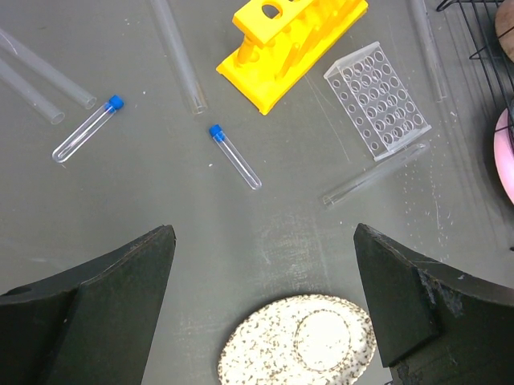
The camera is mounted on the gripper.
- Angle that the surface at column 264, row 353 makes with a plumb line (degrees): 89
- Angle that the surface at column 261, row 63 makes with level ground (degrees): 1
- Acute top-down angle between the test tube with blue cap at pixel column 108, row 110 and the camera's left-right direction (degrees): 50
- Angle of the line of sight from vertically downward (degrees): 19
